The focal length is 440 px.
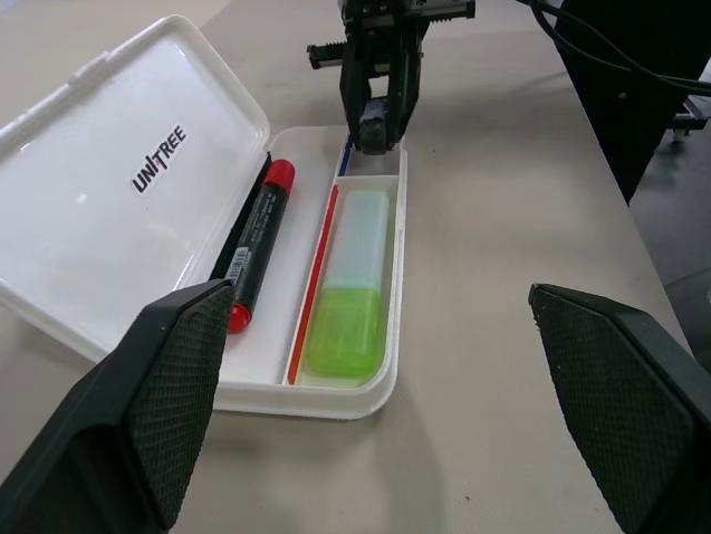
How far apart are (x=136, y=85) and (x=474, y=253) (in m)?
0.18

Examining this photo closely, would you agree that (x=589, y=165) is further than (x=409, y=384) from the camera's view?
Yes

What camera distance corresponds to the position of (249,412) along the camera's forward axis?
0.533ft

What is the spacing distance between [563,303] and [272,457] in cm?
10.9

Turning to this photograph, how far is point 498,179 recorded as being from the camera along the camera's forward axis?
10.02 inches

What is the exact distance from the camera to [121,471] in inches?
2.35

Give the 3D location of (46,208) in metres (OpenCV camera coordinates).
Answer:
(-0.106, -0.020, 0.149)

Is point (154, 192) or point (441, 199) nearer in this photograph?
point (154, 192)

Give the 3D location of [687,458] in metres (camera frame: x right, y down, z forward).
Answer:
(0.044, 0.026, 0.058)

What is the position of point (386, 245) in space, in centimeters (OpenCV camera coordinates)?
(1.5, -1.0, 21.7)

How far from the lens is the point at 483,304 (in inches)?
7.49

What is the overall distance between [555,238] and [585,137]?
104mm

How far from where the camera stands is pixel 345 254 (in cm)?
20.2

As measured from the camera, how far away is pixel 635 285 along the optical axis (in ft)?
0.62

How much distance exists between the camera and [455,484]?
13.8 centimetres

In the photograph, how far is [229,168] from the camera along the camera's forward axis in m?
0.24

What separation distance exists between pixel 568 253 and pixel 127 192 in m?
0.20

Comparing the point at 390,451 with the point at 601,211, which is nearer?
the point at 390,451

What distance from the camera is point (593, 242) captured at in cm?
21.1

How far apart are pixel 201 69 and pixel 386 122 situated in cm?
11.0

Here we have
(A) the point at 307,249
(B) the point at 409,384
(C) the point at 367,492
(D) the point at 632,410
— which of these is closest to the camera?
(D) the point at 632,410

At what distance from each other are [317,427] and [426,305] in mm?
70

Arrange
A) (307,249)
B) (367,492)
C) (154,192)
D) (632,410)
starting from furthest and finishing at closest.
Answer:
(307,249) > (154,192) > (367,492) > (632,410)
